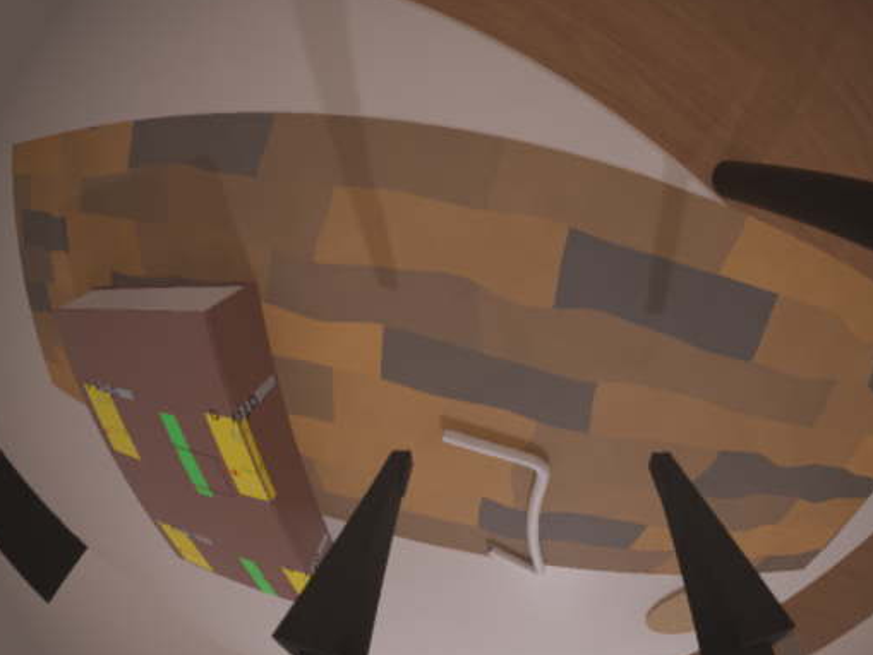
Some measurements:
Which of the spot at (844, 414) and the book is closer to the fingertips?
book

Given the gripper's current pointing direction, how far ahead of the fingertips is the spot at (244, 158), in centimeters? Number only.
4

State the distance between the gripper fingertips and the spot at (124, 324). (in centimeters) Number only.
18

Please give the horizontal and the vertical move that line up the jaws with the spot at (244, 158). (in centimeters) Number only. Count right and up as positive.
[-11, 10]

